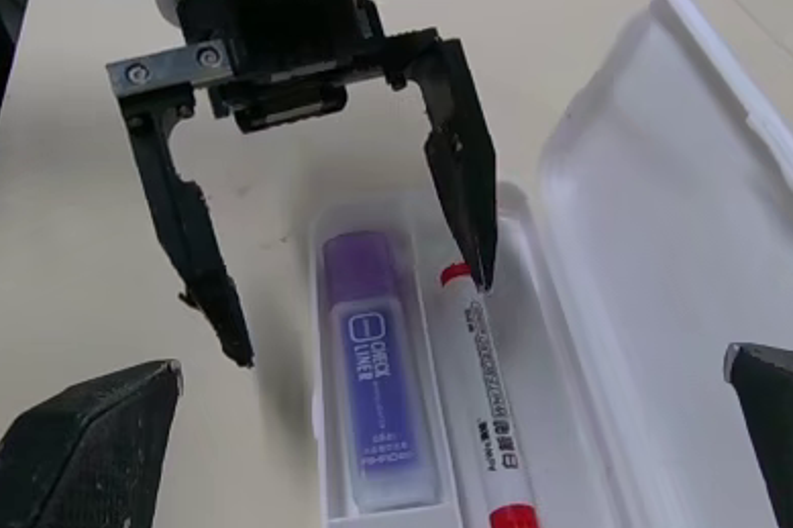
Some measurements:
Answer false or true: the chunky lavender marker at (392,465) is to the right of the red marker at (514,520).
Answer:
false
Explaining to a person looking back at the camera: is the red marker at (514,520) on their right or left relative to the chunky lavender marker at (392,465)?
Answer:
left
